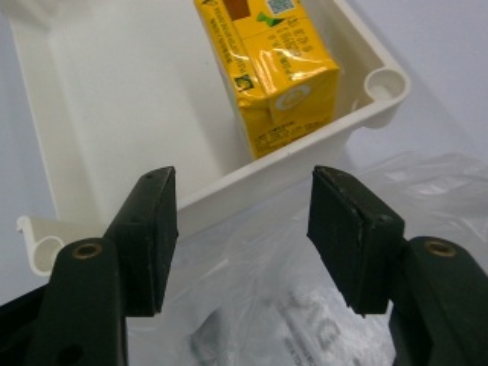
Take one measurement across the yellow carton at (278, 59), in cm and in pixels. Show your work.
Actual span ≈ 3.8 cm
Opposite edges: (227, 79), (321, 43)
Span in pixels = sqrt((321 - 227)^2 + (79 - 43)^2) = 101 px
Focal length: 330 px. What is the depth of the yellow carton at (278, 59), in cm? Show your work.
Depth = focal length * actual span / span in pixels = 330 * 3.8 / 101 = 12.4 cm
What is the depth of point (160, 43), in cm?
28.3
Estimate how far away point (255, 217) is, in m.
0.216
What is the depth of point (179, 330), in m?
0.204
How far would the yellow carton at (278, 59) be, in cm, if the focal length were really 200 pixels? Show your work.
Depth = focal length * actual span / span in pixels = 200 * 3.8 / 101 = 7.5 cm
